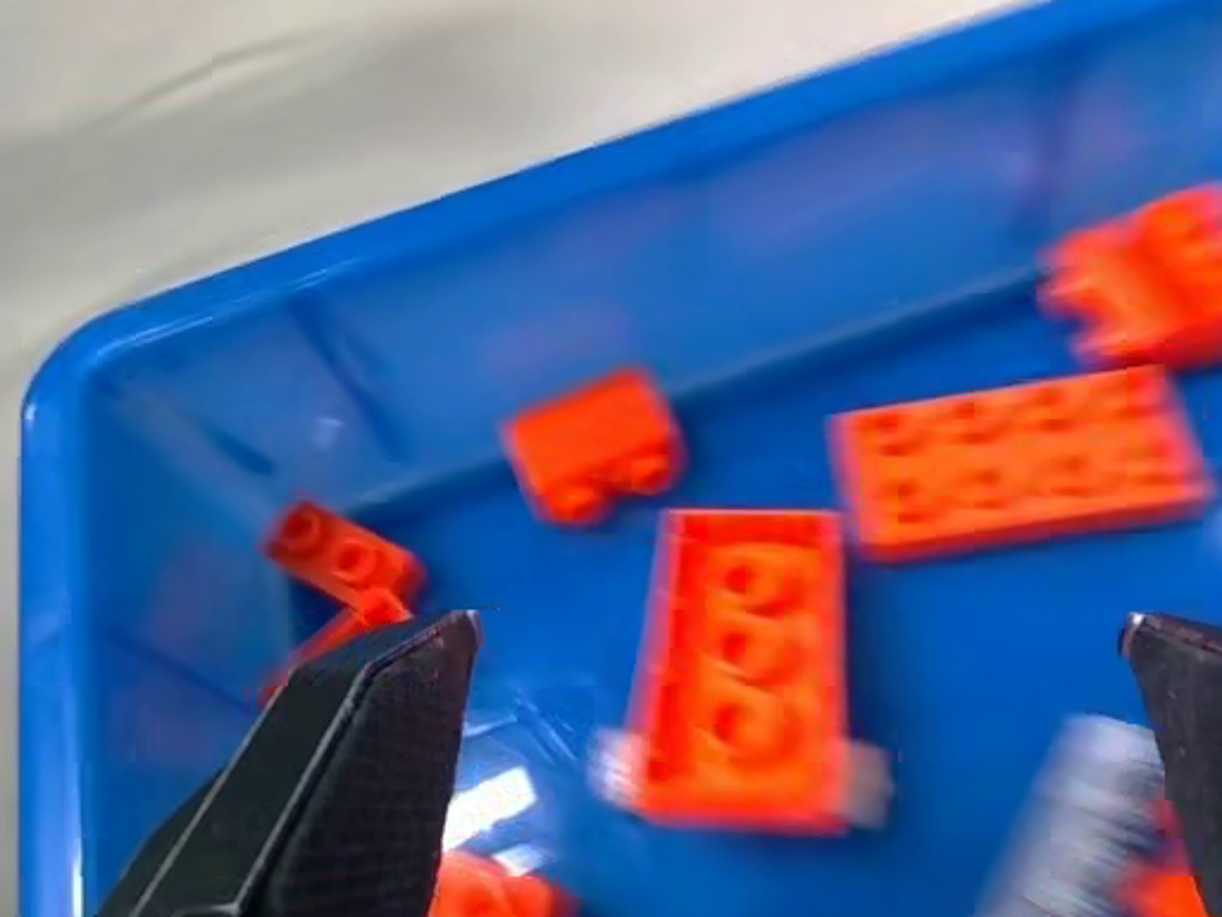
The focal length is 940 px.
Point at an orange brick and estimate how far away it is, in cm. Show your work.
Location: (1068, 453)
Opposite edges: (843, 490), (1192, 439)
Size in pixels = sqrt((1192 - 843)^2 + (490 - 439)^2) = 353 px
Actual size: about 7.1 cm
Distance from the camera = focal length * actual size / size in pixels = 940 * 7.1 / 353 = 18.9 cm
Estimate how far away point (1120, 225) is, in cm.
19.5
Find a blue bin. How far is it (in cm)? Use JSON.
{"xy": [313, 370], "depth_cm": 17.5}
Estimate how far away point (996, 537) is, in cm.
17.7
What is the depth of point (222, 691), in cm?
16.5
